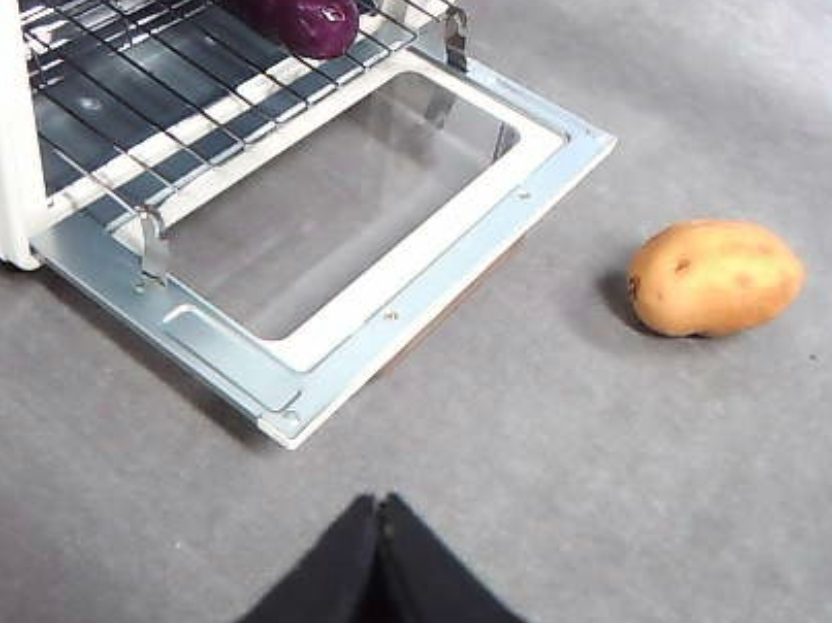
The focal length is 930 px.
In this photo, which edge of the eggplant faces toward the potato: right or left?
right

Would the potato survive a crop that discards the right half of the image?
no

If the eggplant were slid sideways to the nearer side edge of the photo, which edge would it reach, right or left?
left

